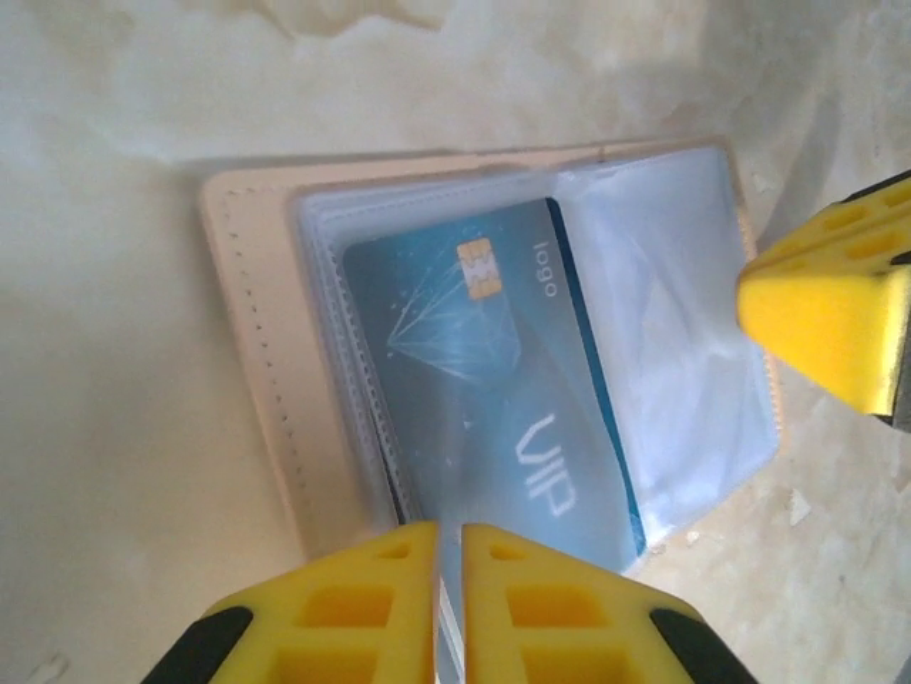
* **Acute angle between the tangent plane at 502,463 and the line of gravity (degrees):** 85
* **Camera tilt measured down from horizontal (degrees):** 55
